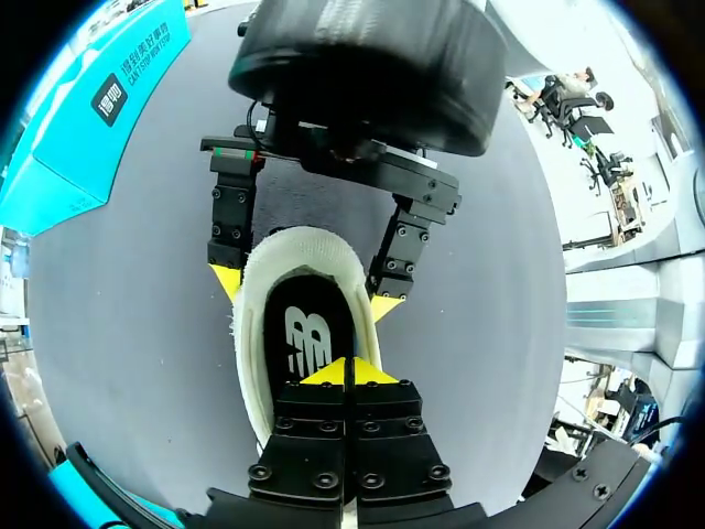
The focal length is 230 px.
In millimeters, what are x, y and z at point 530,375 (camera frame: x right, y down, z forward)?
(261, 153, 237)

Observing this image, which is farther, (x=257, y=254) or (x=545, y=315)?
(x=545, y=315)

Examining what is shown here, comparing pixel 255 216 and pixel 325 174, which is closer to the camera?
pixel 325 174

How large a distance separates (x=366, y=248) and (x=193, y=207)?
16.4cm

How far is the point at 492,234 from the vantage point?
0.238 m

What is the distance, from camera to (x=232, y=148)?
0.089 m

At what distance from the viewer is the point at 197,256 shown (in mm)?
169

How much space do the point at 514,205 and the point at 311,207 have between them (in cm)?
27.2

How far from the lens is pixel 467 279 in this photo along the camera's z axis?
0.727 ft

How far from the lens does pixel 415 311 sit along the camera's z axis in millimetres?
205

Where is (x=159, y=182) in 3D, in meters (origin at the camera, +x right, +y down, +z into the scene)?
(-0.194, -0.089, 0.164)

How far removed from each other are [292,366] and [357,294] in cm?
7.5

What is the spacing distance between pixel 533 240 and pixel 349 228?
0.892 feet

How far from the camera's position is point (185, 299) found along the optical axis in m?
0.163

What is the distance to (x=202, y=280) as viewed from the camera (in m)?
0.168

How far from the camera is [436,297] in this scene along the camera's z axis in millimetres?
211

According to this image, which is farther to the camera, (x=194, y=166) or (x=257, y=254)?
(x=194, y=166)

